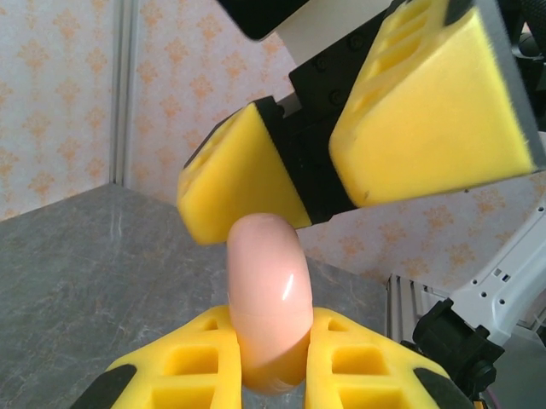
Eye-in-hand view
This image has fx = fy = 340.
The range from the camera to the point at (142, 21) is 0.74 metres.
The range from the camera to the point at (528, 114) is 0.06 metres.
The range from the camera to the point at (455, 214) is 0.67 metres.
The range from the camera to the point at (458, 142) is 0.06 metres.
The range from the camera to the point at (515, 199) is 0.62 metres.
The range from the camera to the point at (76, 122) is 0.73 metres.
